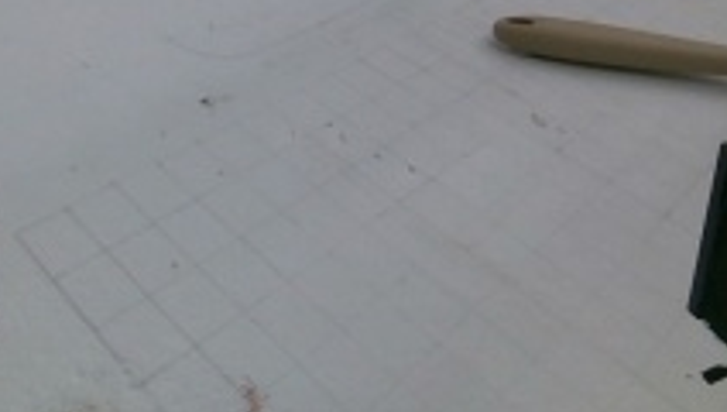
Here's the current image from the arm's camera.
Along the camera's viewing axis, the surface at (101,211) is 25.5cm out.
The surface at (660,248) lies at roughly 29.9cm from the camera.
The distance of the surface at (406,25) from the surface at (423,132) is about 8.9cm.
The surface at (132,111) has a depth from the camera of 29.6cm.
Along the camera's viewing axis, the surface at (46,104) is 28.8cm out.
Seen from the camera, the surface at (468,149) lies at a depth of 32.0cm.
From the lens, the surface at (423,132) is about 32.3cm away.
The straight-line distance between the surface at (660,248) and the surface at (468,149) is 8.0cm.
